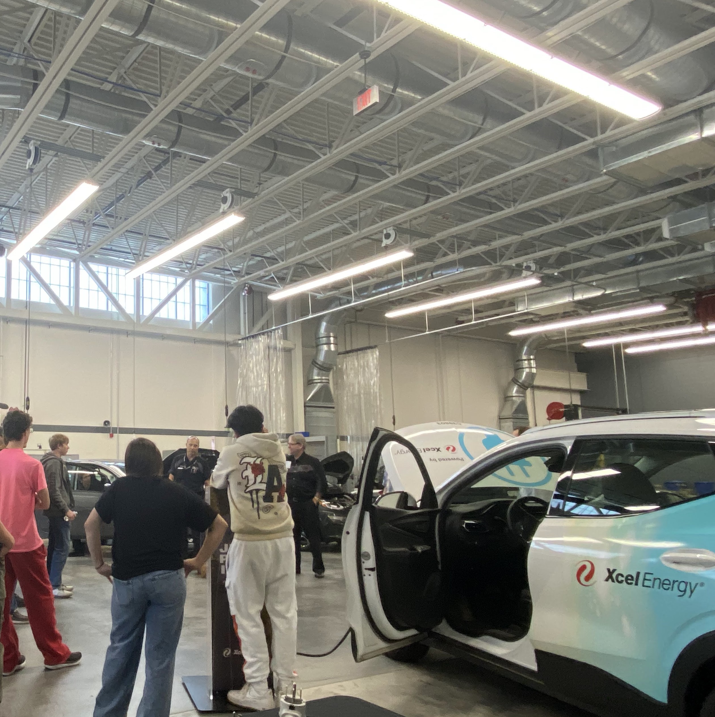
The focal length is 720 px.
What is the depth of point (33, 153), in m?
9.109
